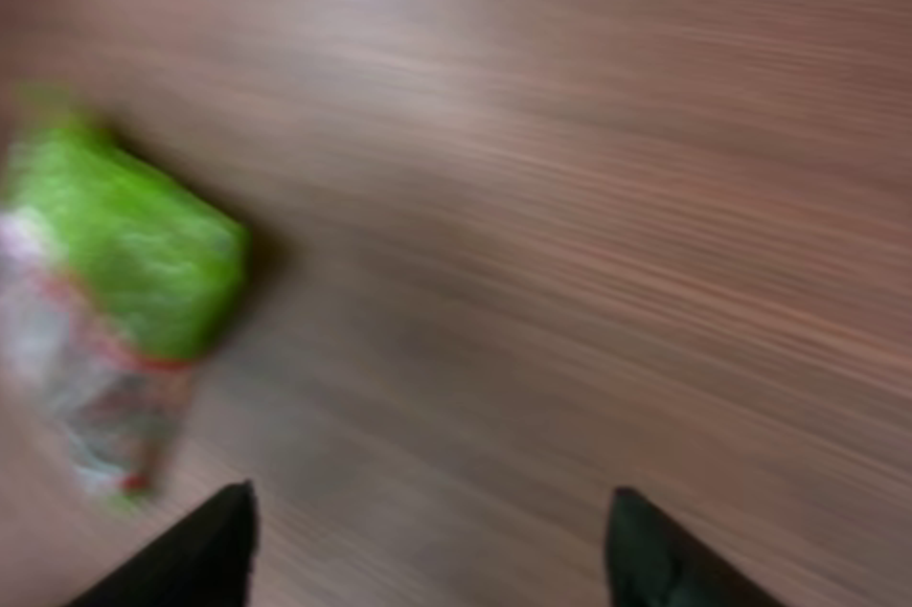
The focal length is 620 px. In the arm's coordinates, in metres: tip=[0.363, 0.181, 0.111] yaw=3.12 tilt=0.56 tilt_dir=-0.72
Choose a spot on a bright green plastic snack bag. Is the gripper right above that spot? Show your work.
Bright green plastic snack bag: at (112, 269)
Where the gripper would land: (594, 367)
Error right in the picture ≈ -0.202 m
Error up in the picture ≈ 0.029 m
Picture right, in the arm's axes = (cos(yaw), sin(yaw)) = (cos(3.12), sin(3.12)) = (-1.000, 0.022)
Picture up, in the arm's axes = (-sin(yaw), cos(yaw)) = (-0.022, -1.000)
Move = error right × picture right + error up × picture up = -0.202 × (-1.000, 0.022) + 0.029 × (-0.022, -1.000) = (0.201, -0.033) m
Goal = tip + move = (0.363, 0.181) + (0.201, -0.033) = (0.564, 0.148) m
Distance to move = √(0.201² + (-0.033)²) = 0.204 m
Lined up (within 0.02 m)? 0.204 ≥ 0.02, so no
